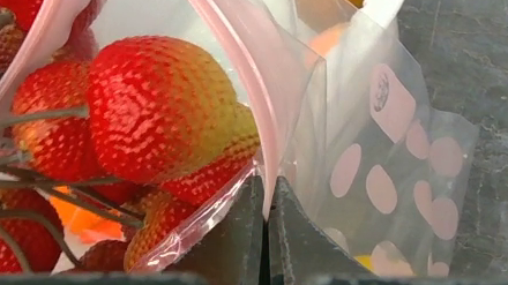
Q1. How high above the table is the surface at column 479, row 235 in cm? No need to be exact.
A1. 0

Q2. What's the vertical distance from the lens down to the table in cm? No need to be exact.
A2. 36

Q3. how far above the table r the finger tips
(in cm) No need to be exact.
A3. 23

